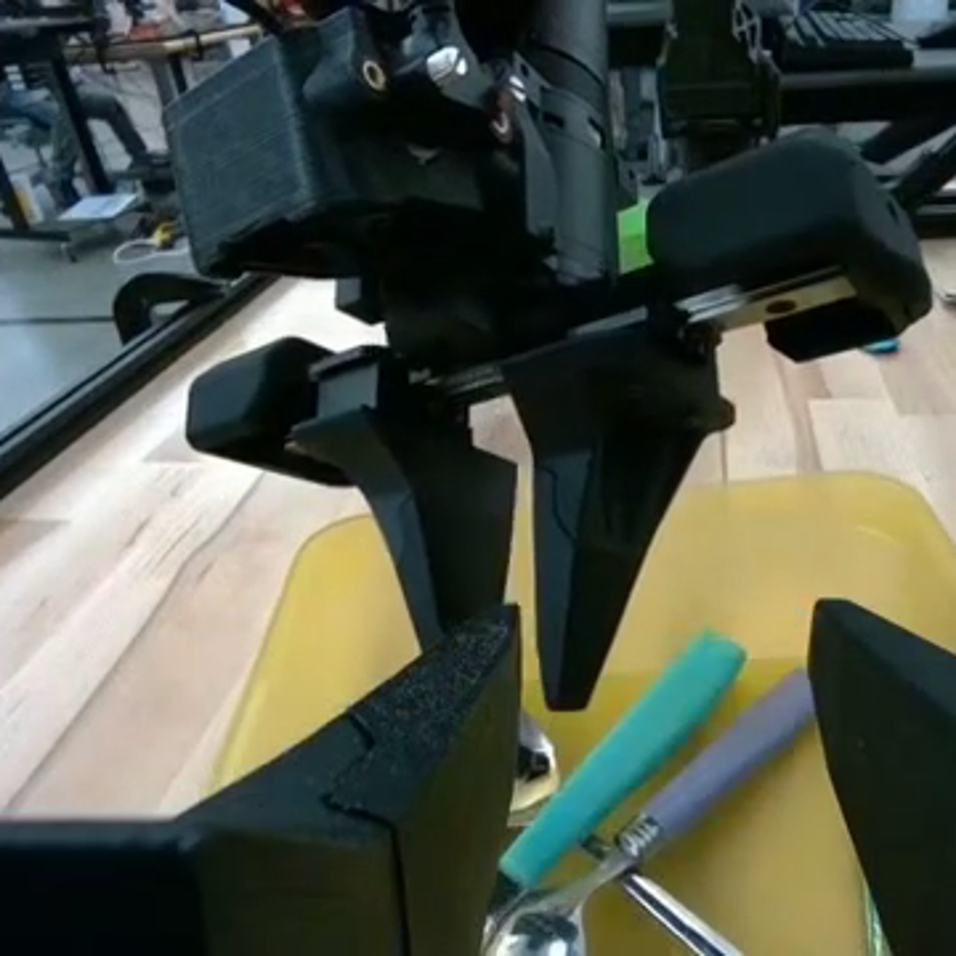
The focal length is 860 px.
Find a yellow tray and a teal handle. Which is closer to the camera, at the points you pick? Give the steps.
Yellow tray: at (768, 545), depth: about 27.3 cm
Teal handle: at (667, 715), depth: about 23.9 cm
Comparison: 23.9 < 27.3
Answer: teal handle
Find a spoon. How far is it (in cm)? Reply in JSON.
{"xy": [643, 837], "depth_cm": 22.3}
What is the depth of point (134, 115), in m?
4.50
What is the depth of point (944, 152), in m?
0.66
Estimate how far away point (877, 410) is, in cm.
44.5
